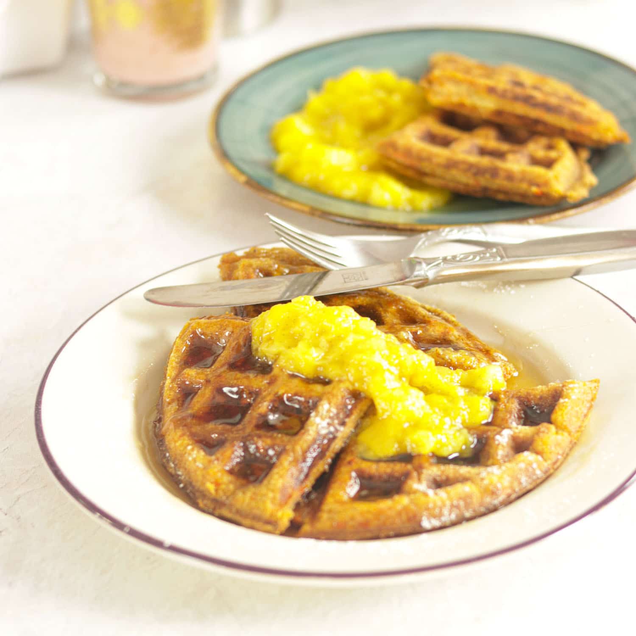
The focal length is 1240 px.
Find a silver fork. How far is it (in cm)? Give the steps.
Position in the image: (391, 244)
Edges: (289, 246), (582, 229)
Span in pixels = sqrt((582 - 289)^2 + (246 - 229)^2) = 293 px
Real span: about 12.4 cm
Depth = focal length * real span / span in pixels = 1240 * 12.4 / 293 = 52.5 cm
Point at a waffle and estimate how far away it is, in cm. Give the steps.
Position in the image: (314, 421)
Edges: (161, 411), (568, 450)
Span in pixels = sqrt((568 - 161)^2 + (450 - 411)^2) = 409 px
Real span: about 14.1 cm
Depth = focal length * real span / span in pixels = 1240 * 14.1 / 409 = 42.7 cm
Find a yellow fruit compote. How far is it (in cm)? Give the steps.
Position in the image: (381, 377)
Edges: (258, 316), (477, 425)
Span in pixels = sqrt((477 - 258)^2 + (425 - 316)^2) = 245 px
Real span: about 8.7 cm
Depth = focal length * real span / span in pixels = 1240 * 8.7 / 245 = 44.0 cm
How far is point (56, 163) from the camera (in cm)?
69.2
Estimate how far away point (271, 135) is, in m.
0.67
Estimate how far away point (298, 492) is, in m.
0.41
